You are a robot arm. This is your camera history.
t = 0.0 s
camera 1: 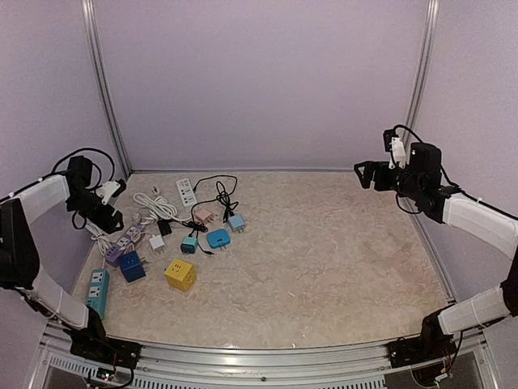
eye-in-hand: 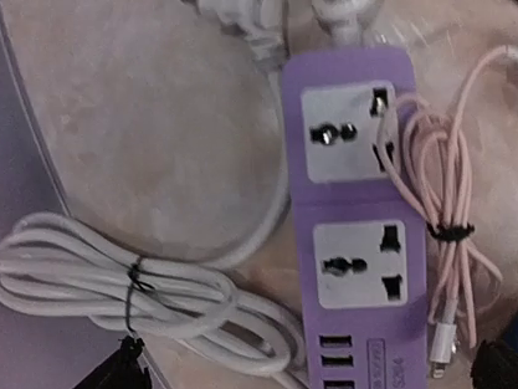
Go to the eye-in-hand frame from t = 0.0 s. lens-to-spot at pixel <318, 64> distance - 16 cm.
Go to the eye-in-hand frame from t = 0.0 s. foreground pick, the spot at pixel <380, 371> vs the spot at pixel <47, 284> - The spot at pixel <380, 371>.
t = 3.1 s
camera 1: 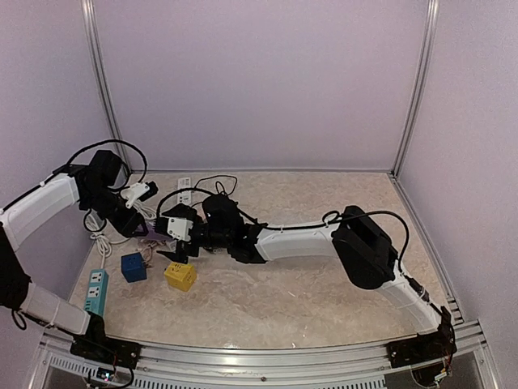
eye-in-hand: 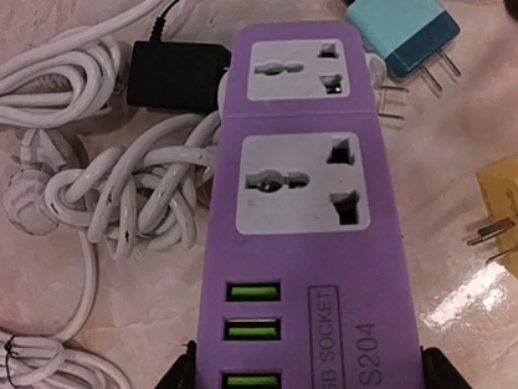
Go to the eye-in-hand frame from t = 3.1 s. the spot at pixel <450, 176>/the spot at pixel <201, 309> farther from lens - The spot at pixel <450, 176>.
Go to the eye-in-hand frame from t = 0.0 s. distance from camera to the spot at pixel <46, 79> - 23 cm.
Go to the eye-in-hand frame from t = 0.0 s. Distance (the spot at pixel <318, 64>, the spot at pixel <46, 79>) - 16 cm.
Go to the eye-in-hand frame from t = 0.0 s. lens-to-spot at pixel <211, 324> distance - 18 cm.
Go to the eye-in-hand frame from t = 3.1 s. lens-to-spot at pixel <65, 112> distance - 20 cm.
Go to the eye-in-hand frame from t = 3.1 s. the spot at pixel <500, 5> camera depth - 20 cm.
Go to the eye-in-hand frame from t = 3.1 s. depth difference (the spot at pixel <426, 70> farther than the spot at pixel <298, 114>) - 9 cm.
